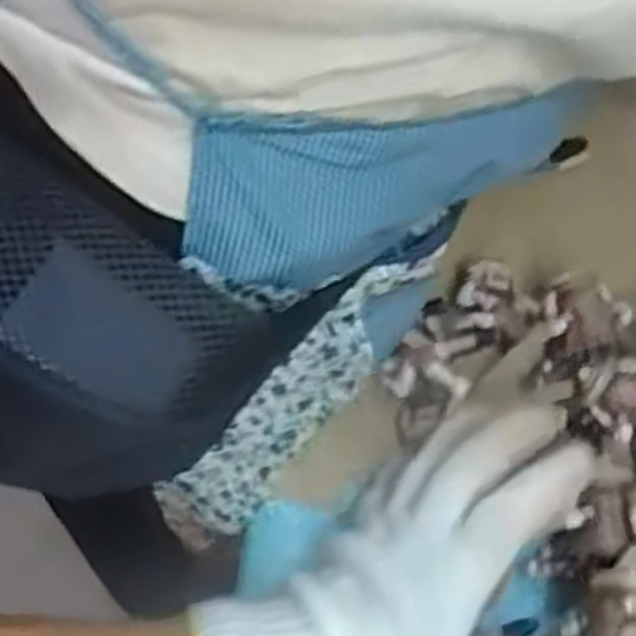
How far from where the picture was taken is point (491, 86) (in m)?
0.37

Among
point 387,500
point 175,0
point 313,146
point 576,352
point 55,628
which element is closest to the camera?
point 175,0

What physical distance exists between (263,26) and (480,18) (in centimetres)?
7.2

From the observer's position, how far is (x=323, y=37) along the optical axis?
1.098 ft

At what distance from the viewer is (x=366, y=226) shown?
395 mm

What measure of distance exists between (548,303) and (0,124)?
0.30m

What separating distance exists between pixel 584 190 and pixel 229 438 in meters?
0.30

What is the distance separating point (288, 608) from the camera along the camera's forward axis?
15.83 inches

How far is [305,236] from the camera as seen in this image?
0.39 meters

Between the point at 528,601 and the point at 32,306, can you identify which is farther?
the point at 528,601

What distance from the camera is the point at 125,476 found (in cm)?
41.4

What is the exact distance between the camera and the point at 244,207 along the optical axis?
37.5 cm

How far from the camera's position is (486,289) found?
0.53 m

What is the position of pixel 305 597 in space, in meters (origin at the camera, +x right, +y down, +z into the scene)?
(-0.005, 0.120, 0.403)

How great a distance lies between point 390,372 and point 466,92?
18.8cm

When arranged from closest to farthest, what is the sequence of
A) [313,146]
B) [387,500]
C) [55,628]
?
[313,146], [55,628], [387,500]

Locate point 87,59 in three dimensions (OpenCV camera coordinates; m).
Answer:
(-0.081, -0.090, 0.339)

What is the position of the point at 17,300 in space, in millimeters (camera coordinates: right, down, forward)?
(-110, -7, 346)

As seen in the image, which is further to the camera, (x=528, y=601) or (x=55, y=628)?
(x=528, y=601)

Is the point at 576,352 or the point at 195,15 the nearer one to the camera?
the point at 195,15

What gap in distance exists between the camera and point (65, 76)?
1.117ft

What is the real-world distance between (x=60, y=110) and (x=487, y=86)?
0.508ft

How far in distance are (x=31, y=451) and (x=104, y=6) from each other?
0.18 meters
